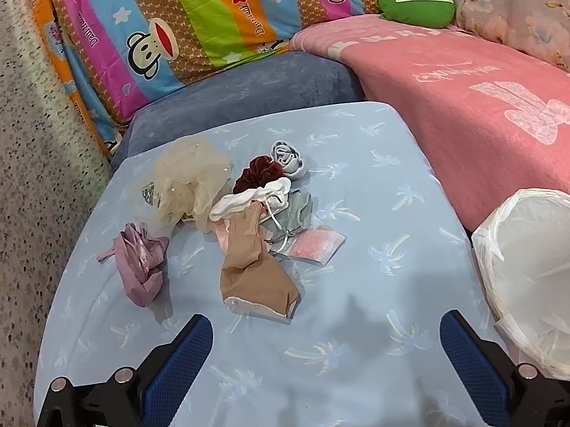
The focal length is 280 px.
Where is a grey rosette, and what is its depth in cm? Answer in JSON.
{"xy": [288, 160], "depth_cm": 35.6}
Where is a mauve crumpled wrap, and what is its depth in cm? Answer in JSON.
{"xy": [139, 260], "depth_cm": 27.4}
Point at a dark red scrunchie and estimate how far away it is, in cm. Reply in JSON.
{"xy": [257, 173], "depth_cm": 35.6}
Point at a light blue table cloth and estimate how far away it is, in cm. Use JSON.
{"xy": [356, 391], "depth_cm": 21.2}
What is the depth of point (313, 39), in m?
0.84
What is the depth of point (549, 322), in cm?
36.3
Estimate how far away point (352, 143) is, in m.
0.43
